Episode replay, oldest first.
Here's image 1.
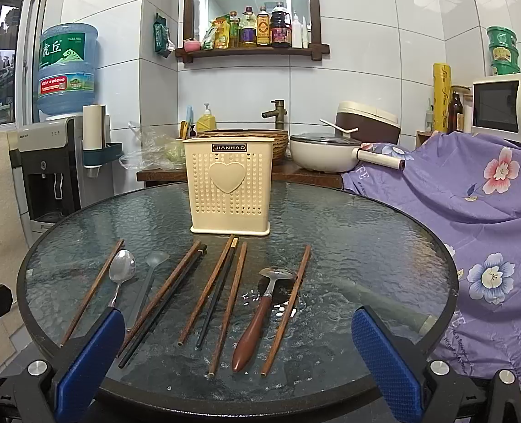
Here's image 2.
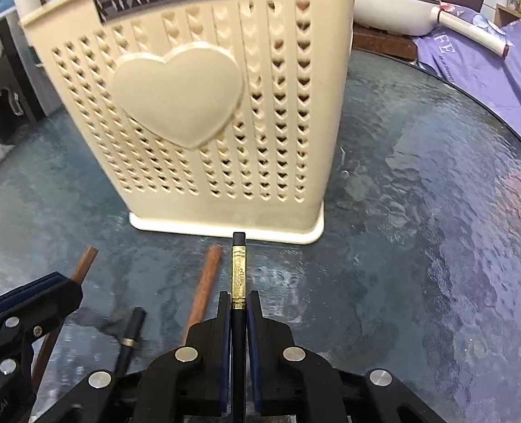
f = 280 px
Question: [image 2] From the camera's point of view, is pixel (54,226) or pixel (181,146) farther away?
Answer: Pixel (54,226)

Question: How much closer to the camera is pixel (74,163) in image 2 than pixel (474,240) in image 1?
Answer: 35.4 cm

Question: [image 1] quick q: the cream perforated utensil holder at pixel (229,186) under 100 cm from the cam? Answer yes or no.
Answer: Yes

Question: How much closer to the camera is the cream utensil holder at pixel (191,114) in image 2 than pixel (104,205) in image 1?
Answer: 50.7 cm

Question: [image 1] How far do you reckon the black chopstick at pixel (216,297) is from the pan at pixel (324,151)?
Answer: 78.6 cm

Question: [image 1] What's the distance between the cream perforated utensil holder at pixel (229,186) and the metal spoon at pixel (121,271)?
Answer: 21.0 cm

